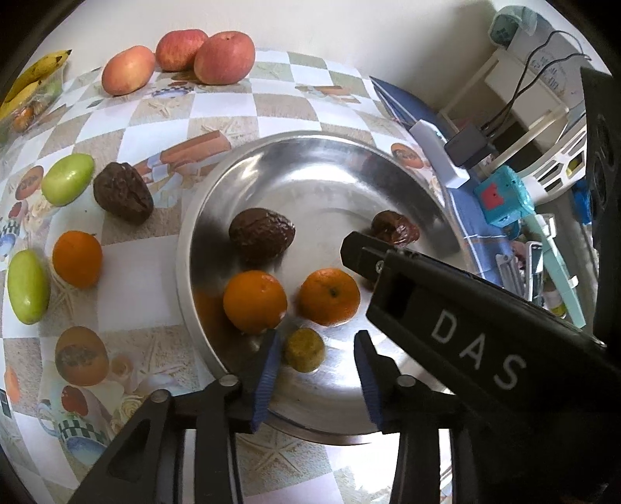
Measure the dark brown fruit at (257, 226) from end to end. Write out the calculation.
Actual span ≈ 3.4 cm
Endpoints: (246, 210), (278, 255)
Apparent span = √((278 − 246)² + (255 − 210)²) = 55 px
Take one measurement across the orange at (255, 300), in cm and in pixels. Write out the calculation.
Actual span ≈ 3.4 cm
Endpoints: (224, 312), (284, 290)
Apparent span = √((284 − 224)² + (312 − 290)²) = 64 px
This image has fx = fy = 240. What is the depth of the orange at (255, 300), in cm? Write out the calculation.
Distance from the camera = focal length × actual span ÷ apparent span = 240 × 3.4 ÷ 64 = 12.8 cm
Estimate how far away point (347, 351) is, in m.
0.159
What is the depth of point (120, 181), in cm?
11.0
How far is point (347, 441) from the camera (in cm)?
10.5
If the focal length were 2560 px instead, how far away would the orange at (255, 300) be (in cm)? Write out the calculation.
Distance from the camera = focal length × actual span ÷ apparent span = 2560 × 3.4 ÷ 64 = 136.0 cm
